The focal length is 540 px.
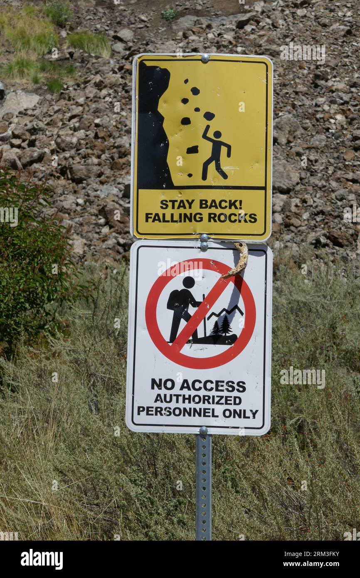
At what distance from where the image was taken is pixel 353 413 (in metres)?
4.20

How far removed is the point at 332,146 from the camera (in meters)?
10.3

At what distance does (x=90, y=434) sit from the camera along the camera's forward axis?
12.8 ft

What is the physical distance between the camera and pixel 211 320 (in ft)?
7.28

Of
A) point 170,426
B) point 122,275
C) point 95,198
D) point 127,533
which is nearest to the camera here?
point 170,426

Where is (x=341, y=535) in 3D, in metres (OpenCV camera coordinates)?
(0.88, 1.35, 2.99)

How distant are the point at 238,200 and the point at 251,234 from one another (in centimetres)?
15

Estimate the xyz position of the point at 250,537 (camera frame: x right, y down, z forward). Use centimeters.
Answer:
(38, 135, 296)

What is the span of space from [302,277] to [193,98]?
5372 mm

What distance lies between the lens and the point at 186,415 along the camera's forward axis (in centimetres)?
217

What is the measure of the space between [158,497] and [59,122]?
31.3 feet

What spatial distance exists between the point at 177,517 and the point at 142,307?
1.54 m

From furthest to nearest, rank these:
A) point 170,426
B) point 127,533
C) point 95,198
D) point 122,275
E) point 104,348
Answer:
1. point 95,198
2. point 122,275
3. point 104,348
4. point 127,533
5. point 170,426

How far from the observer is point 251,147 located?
2248 mm

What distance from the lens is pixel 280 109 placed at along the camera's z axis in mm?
10781

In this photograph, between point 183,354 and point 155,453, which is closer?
point 183,354

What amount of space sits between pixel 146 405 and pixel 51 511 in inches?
59.5

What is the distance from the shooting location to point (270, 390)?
2.19 m

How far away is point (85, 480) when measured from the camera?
3.55 metres

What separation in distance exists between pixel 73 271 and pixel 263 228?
523 cm

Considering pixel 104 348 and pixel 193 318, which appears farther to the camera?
pixel 104 348

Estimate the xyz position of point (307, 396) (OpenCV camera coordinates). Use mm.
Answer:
(1026, 862, 4383)

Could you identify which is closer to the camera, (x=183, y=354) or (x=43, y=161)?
(x=183, y=354)
